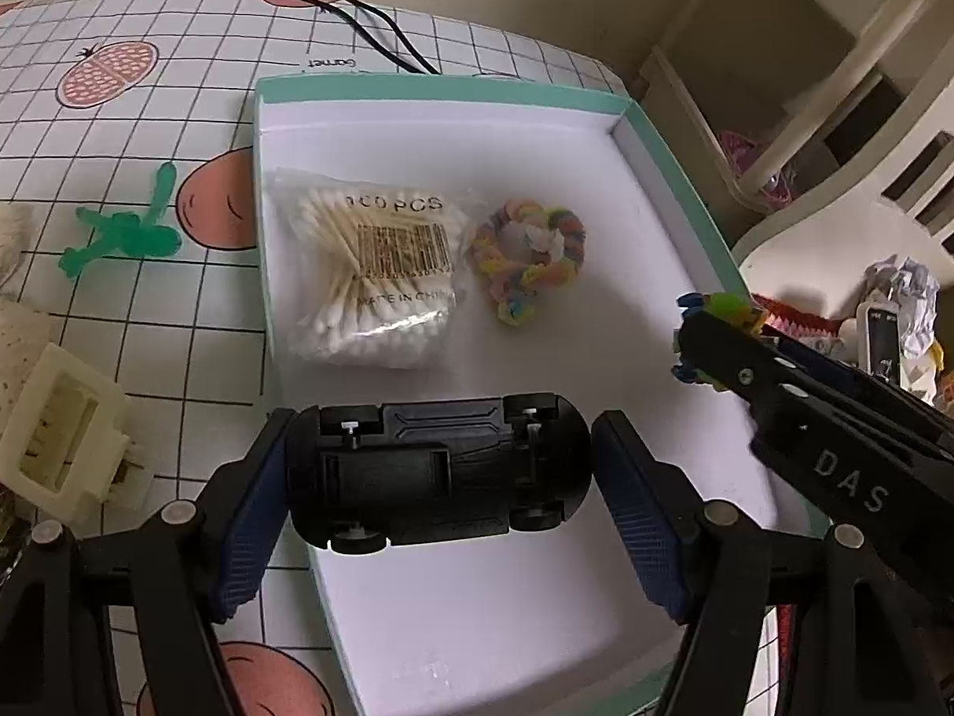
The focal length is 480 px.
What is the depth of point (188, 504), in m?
0.072
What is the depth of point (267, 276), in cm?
15.7
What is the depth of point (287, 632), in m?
0.123
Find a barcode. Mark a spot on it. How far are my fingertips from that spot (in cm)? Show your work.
Where the fingertips would meet: pixel (444, 417), depth ≈ 13.1 cm
Barcode: pixel (392, 253), depth ≈ 17.0 cm
Forward = object depth - fingertip depth = 17.0 - 13.1 = 3.9 cm
Right of the fingertips ≈ -1.8 cm
Down from the fingertips ≈ -4.8 cm
Distance = √(forward² + right² + down²) = √(3.9² + (-1.8)² + (-4.8)²) = 6.4 cm
